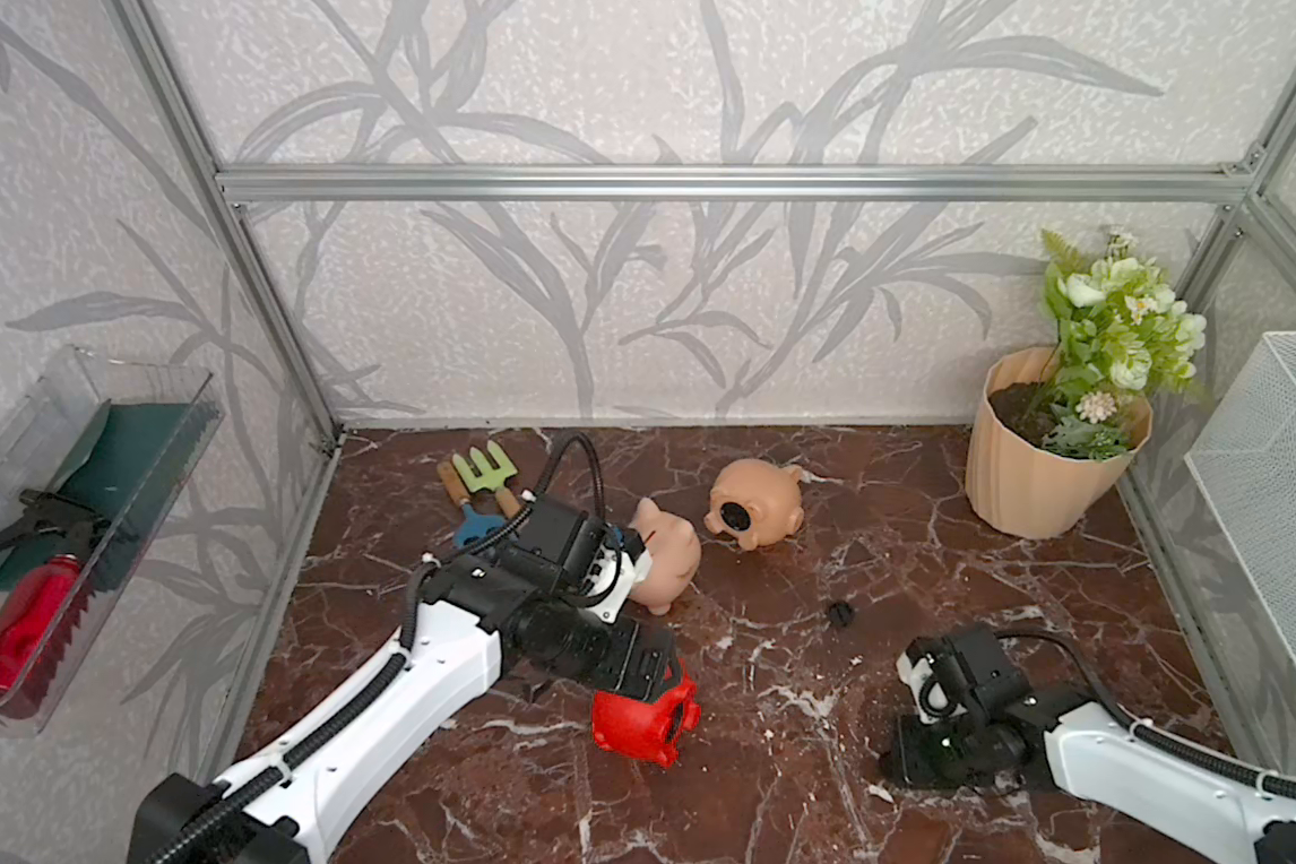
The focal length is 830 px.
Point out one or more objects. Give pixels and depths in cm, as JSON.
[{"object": "aluminium frame crossbar", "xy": [1155, 182], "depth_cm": 95.2}, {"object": "artificial green white plant", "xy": [1126, 336], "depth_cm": 88.8}, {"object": "red spray bottle", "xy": [19, 654], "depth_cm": 58.0}, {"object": "blue toy garden fork", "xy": [485, 532], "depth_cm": 108.9}, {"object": "green trowel in tray", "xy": [118, 472], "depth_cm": 75.7}, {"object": "green toy garden rake", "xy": [499, 472], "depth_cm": 115.8}]
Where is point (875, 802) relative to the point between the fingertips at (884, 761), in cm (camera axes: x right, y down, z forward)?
-1.3, 3.9, -1.3
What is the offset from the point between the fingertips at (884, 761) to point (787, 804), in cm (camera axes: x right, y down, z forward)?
-10.6, 4.0, -1.7
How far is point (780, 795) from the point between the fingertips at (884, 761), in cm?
11.8
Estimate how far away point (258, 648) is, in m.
1.05
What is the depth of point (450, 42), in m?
0.86
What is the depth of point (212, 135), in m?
0.92
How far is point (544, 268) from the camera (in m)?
1.07
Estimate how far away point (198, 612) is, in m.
0.96
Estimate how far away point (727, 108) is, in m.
0.92
